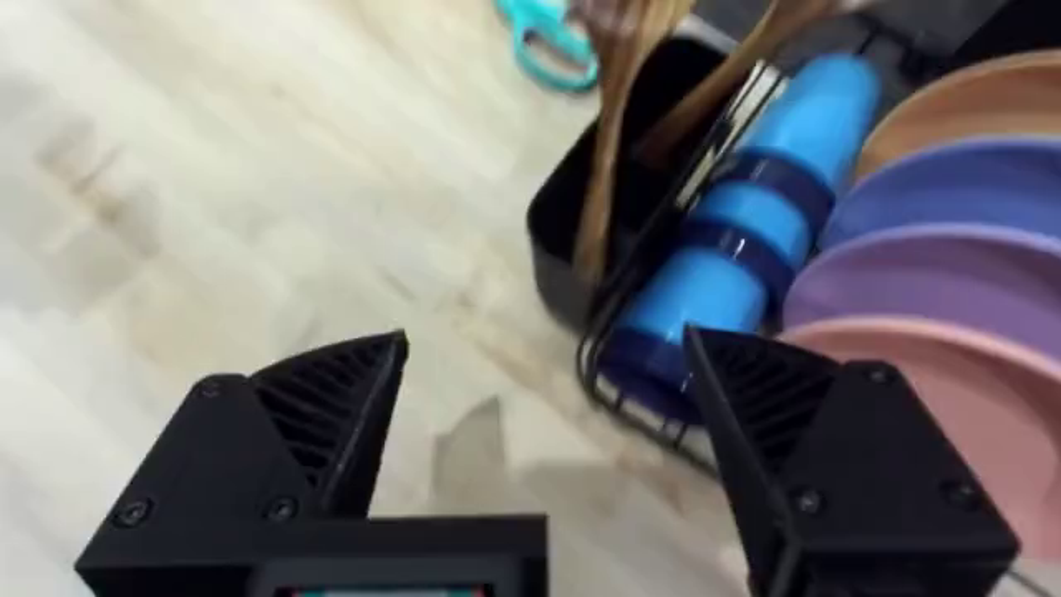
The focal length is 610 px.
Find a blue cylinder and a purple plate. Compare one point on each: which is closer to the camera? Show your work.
Blue cylinder: at (760, 214), depth ~ 33.7 cm
Purple plate: at (967, 274), depth ~ 28.9 cm
Compare the depths: 28.9 < 33.7
Closer: purple plate
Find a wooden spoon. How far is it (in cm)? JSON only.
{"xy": [627, 24], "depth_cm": 27.2}
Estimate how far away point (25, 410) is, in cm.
37.2
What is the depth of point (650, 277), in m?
0.356
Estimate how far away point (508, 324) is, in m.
0.406
